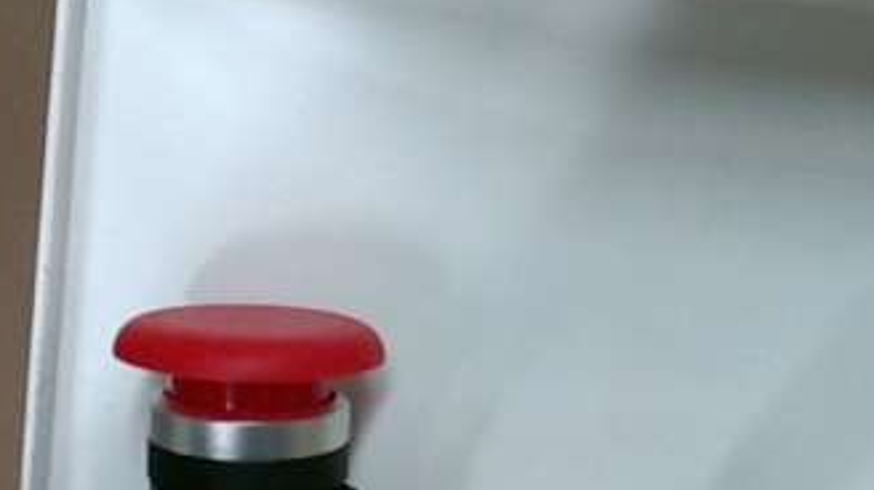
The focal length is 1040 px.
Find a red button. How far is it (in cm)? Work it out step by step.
Location: (241, 360)
Edges: (123, 362), (382, 362)
Span in pixels = 382 - 123 = 259 px
Actual span: about 3.7 cm
Distance = focal length * actual span / span in pixels = 1040 * 3.7 / 259 = 14.9 cm
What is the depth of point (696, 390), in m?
0.181
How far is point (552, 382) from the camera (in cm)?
18.0
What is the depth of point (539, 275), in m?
0.177
